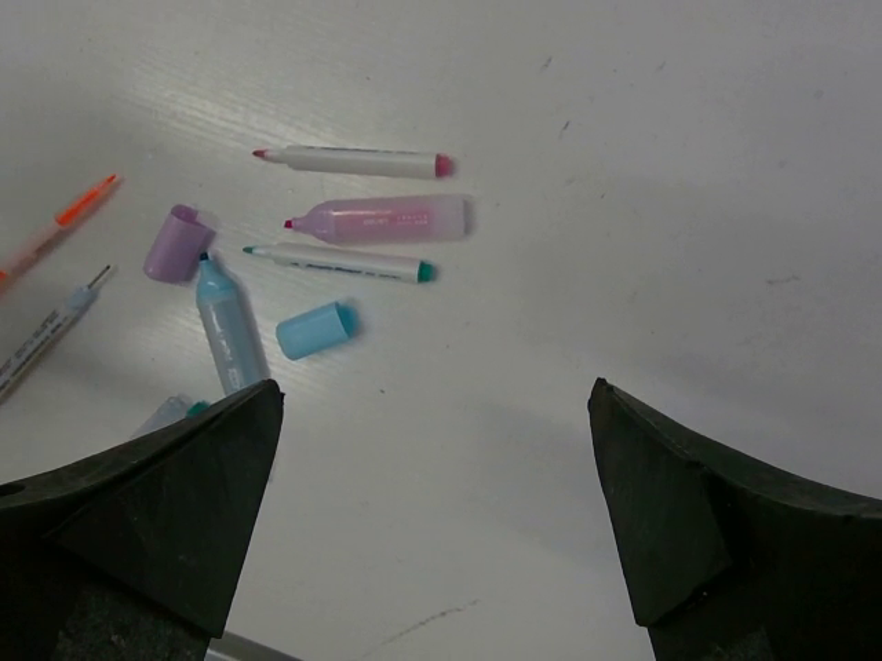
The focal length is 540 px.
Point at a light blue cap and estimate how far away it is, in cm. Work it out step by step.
Pixel: (313, 331)
Opposite edges: (279, 344), (355, 316)
Size in pixels = sqrt((355 - 279)^2 + (344 - 316)^2) = 81 px
Physical size ≈ 4.7 cm
Distance = focal length * physical size / size in pixels = 540 * 4.7 / 81 = 31.3 cm
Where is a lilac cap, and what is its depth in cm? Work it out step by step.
Pixel: (185, 237)
Opposite edges: (161, 282), (198, 211)
Size in pixels = sqrt((198 - 161)^2 + (282 - 211)^2) = 80 px
Physical size ≈ 4.7 cm
Distance = focal length * physical size / size in pixels = 540 * 4.7 / 80 = 31.7 cm
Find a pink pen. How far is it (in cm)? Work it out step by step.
Pixel: (430, 216)
Opposite edges: (285, 224), (464, 216)
Size in pixels = sqrt((464 - 285)^2 + (224 - 216)^2) = 179 px
Physical size ≈ 10.4 cm
Distance = focal length * physical size / size in pixels = 540 * 10.4 / 179 = 31.4 cm
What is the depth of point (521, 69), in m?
0.300
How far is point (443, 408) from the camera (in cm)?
32.7
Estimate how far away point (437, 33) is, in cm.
30.0
